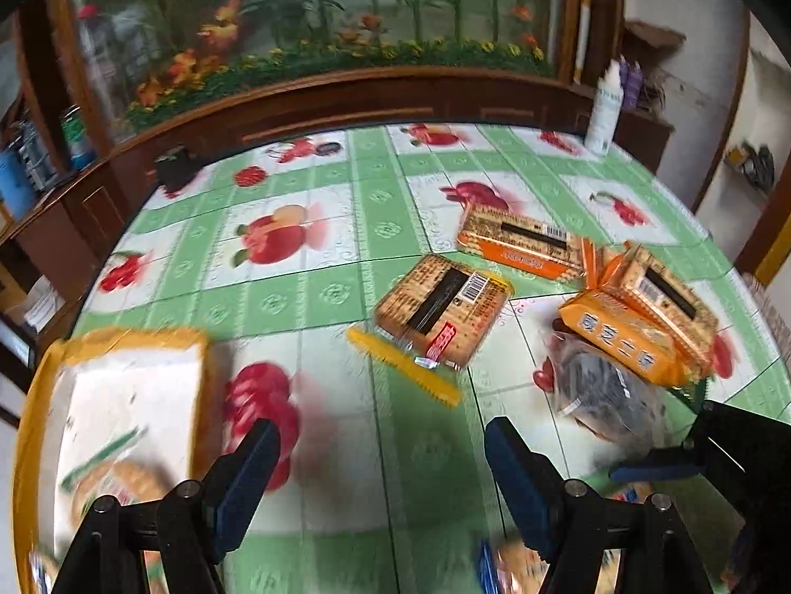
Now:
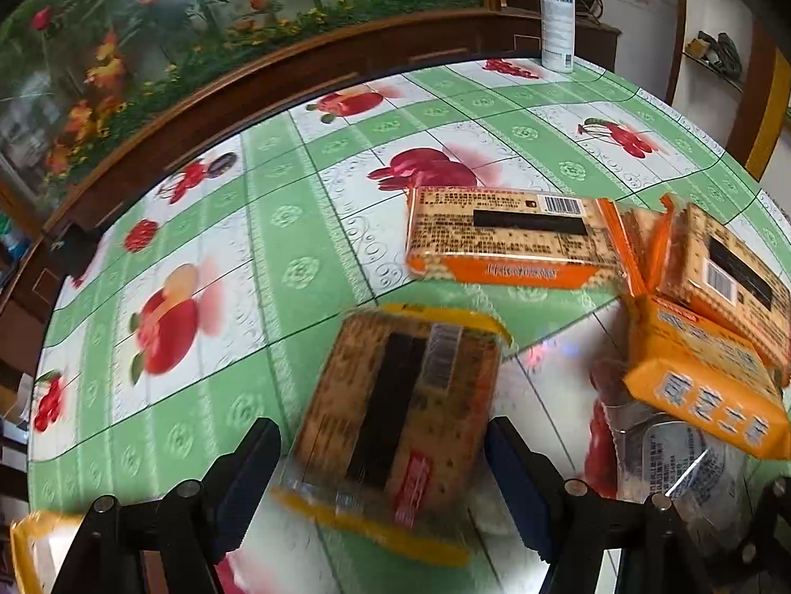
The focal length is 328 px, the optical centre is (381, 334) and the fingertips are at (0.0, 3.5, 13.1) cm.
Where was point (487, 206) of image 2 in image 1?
[511, 222]
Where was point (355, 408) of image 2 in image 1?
[420, 295]
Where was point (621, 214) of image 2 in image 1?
[596, 249]
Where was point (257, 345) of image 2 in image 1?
[351, 260]
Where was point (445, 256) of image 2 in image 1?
[480, 239]
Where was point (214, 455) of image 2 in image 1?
[302, 314]
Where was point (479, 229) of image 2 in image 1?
[503, 231]
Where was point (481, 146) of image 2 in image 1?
[518, 191]
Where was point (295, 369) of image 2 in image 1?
[377, 277]
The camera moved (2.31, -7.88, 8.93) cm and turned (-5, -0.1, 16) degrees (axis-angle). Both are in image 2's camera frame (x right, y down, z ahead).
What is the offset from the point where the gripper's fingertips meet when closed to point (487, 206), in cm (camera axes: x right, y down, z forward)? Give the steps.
Same point in image 1: (511, 222)
Lens distortion: too large to triangulate
Depth by eye ≈ 15.4 cm
Right of the camera ≈ 5.5 cm
Down from the camera ≈ -6.6 cm
Offset = (right, down, depth) − fingertips = (5.5, -6.6, 15.4) − (0.0, 3.5, 13.1) = (5.5, -10.1, 2.3) cm
If I closed now, would that point be between the fingertips? no
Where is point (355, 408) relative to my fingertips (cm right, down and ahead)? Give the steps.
Same point in image 1: (420, 295)
Lens distortion: small
With the camera's turn undone = (420, 295) rotated by (5, 0.1, -16) degrees = (405, 256)
Shift in y = 256 − 408 = -152 px
Pixels from centre = 256 − 334 = -78 px
Depth = (focal length × move down − pixels from centre × move ahead) ÷ shift = (328 × (-7.88) − (-78) × 8.93) ÷ (-152) = (-2584.64 − (-696.54)) ÷ (-152) = -1888.1 ÷ (-152) = 12.4 cm
Right of the camera = (x − centre x) × depth ÷ focal length = (355 − 381) × 12.4 ÷ 328 = -1.0 cm
Down from the camera = (y − centre y) × depth ÷ focal length = (408 − 334) × 12.4 ÷ 328 = 2.8 cm
Offset = (right, down, depth) − fingertips = (-1.0, 2.8, 12.4) − (0.0, 3.5, 13.1) = (-1.0, -0.7, -0.7) cm
If I closed now, would that point be between the fingertips? yes
